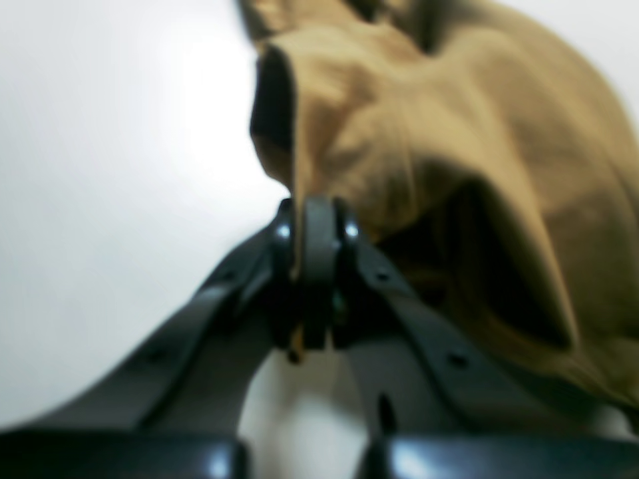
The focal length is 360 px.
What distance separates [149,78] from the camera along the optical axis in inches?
7.87

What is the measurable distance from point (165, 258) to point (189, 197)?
3.4cm

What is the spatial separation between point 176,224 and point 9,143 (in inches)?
3.62

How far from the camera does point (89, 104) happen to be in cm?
18.8

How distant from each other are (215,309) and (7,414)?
0.460 ft

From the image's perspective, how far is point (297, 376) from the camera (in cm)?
17.3

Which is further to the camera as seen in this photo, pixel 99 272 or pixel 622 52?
pixel 622 52

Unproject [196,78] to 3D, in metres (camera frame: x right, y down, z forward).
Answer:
(-0.071, -0.093, 0.207)

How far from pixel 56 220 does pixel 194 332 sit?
14.7 cm

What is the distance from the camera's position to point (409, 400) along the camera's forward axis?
0.07 meters

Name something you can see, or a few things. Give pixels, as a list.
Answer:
- t-shirt (470, 165)

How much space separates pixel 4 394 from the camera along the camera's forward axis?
0.14 m

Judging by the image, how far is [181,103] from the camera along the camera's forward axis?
0.20 meters

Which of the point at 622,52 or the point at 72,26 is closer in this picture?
the point at 72,26

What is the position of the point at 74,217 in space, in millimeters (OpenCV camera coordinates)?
(-119, -10, 170)

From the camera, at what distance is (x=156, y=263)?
0.17 meters

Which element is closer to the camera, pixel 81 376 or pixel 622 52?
pixel 81 376

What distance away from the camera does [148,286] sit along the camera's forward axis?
168mm
